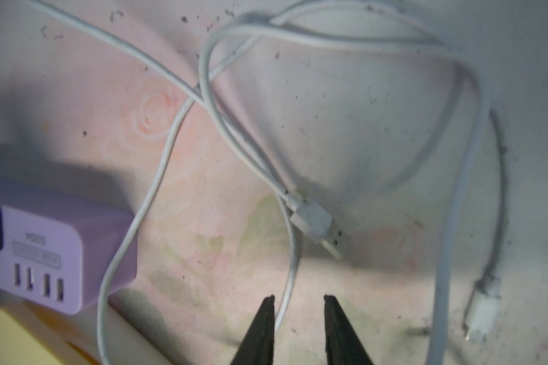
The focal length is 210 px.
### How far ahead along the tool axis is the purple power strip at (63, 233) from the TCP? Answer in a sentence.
In the gripper's forward direction, the gap from the tips to the purple power strip at (63, 233) measures 1.0 in.

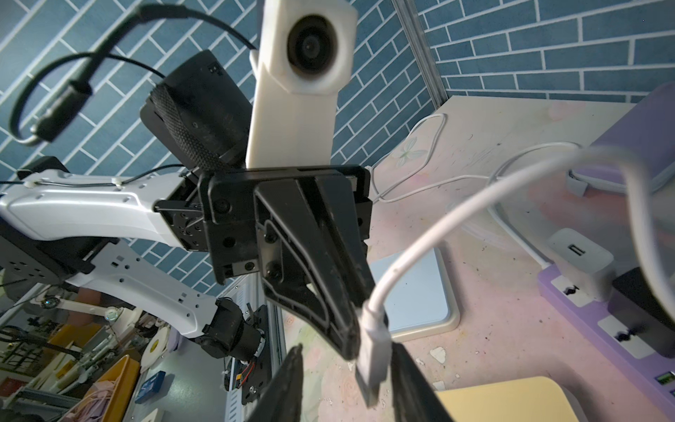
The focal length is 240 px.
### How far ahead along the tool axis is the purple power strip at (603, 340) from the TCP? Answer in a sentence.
In the gripper's forward direction, the gap from the tips to the purple power strip at (603, 340) measures 3.4 in.

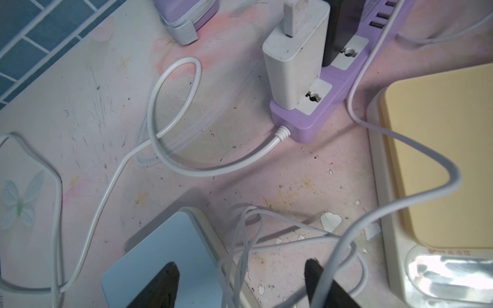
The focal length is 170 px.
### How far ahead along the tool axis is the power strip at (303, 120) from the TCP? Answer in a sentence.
In the gripper's forward direction, the gap from the tips to the power strip at (303, 120) measures 3.7 in.

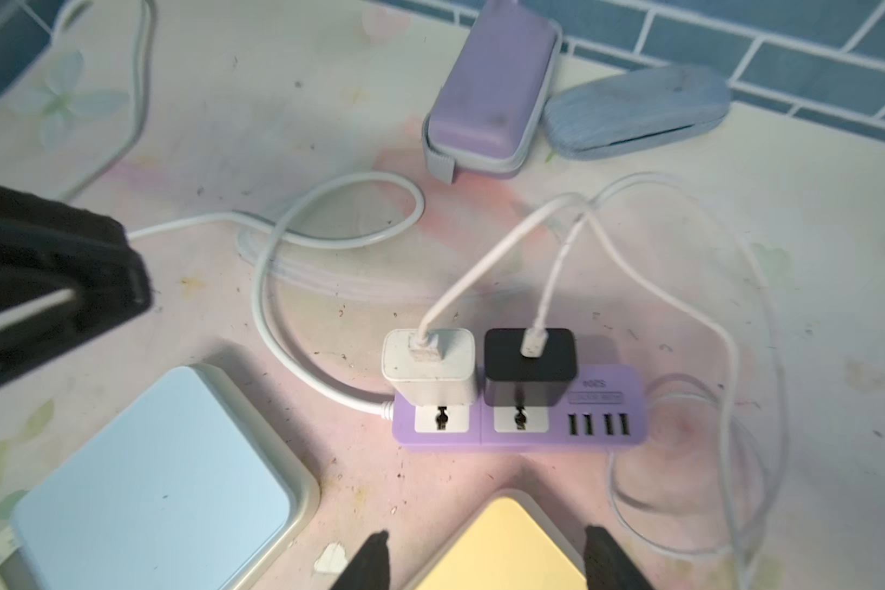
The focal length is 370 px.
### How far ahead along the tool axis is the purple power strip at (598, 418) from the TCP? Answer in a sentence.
In the gripper's forward direction, the gap from the tips to the purple power strip at (598, 418) measures 4.8 in.

